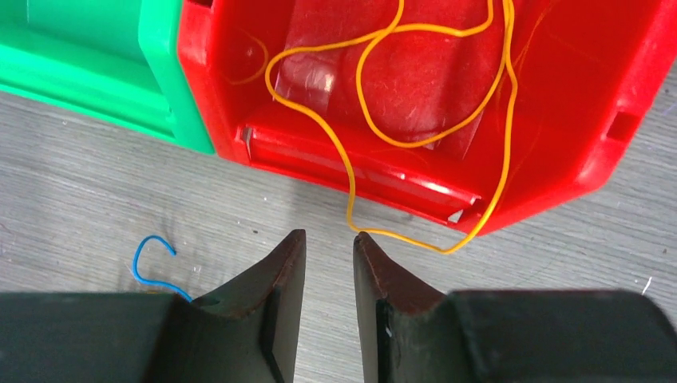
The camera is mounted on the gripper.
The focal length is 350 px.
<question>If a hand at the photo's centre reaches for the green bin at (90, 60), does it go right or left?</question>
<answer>Left</answer>
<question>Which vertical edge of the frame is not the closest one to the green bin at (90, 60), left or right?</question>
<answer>Right</answer>
